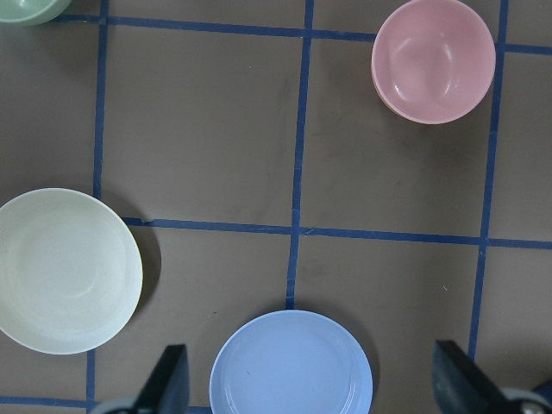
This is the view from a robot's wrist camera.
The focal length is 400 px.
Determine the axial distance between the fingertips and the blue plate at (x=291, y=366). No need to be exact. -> Close to 33 cm.
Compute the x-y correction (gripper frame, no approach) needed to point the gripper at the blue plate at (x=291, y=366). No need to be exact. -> Shift 1 cm to the right and 18 cm down.
